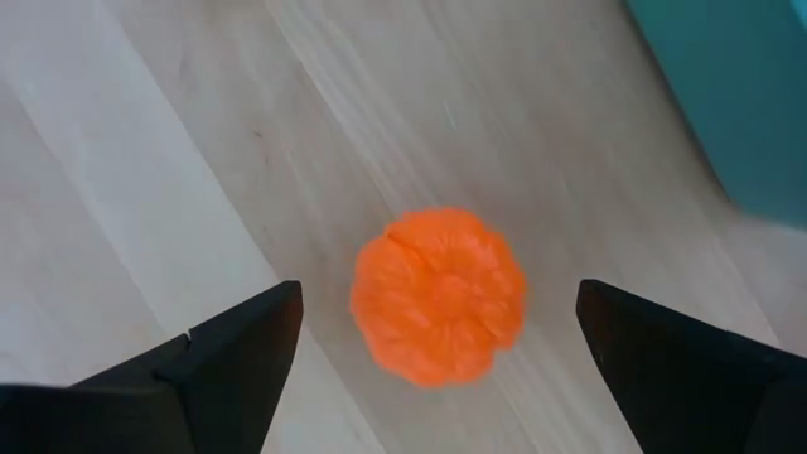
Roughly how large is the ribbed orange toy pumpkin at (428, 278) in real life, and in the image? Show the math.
True size ≈ 5.0 cm
Opposite edges: (399, 219), (478, 376)
Size in the image = √((478 - 399)² + (376 - 219)²) = 176 px
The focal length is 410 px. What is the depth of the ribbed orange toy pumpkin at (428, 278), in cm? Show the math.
Depth = focal length × true size / size in the image = 410 × 5.0 / 176 = 11.6 cm
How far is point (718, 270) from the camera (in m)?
0.145
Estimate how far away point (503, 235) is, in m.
0.146
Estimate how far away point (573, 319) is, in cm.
14.7
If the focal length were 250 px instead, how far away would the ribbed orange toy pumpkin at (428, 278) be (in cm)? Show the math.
Depth = focal length × true size / size in the image = 250 × 5.0 / 176 = 7.1 cm
